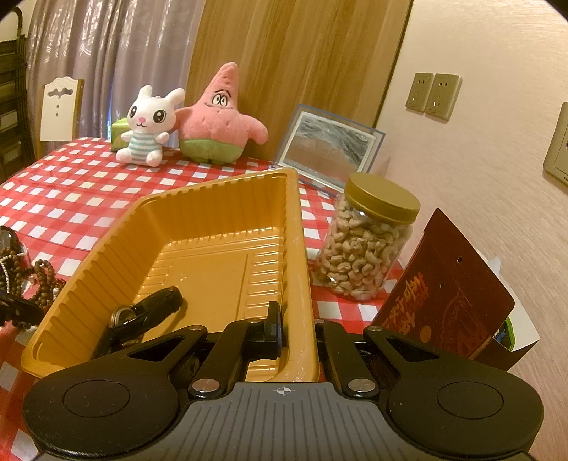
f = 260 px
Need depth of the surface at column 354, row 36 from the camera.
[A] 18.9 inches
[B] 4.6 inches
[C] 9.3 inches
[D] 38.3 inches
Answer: A
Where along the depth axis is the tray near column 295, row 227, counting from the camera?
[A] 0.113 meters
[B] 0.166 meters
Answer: B
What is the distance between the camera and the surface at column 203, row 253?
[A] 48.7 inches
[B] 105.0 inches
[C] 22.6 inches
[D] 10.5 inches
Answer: D
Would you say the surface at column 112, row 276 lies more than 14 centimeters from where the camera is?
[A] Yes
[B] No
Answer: A
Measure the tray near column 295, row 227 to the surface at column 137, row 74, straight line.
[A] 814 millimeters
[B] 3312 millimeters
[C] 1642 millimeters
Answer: C
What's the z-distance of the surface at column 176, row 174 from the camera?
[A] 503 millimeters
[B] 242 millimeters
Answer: A
